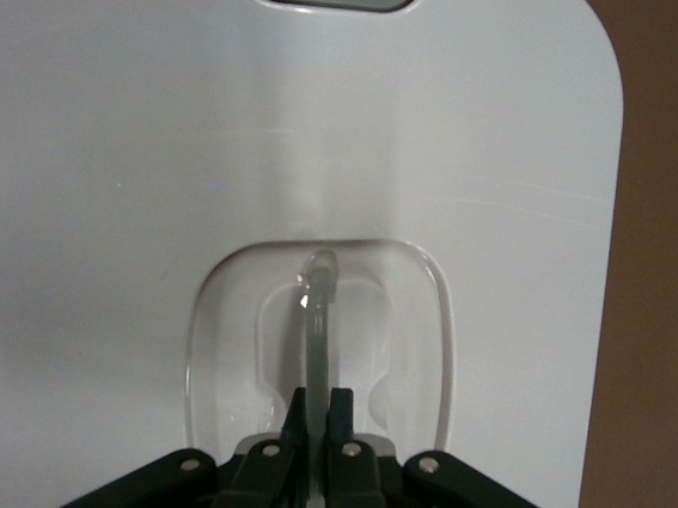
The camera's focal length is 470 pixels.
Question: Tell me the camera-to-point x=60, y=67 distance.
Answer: 17 centimetres

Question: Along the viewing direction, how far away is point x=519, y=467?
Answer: 27 centimetres

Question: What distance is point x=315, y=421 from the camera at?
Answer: 14 centimetres

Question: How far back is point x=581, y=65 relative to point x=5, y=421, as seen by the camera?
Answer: 3 centimetres

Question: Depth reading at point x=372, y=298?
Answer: 23 centimetres

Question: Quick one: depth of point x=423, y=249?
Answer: 23 centimetres

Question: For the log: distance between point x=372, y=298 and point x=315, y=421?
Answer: 9 centimetres

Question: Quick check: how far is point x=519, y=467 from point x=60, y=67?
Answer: 30 centimetres

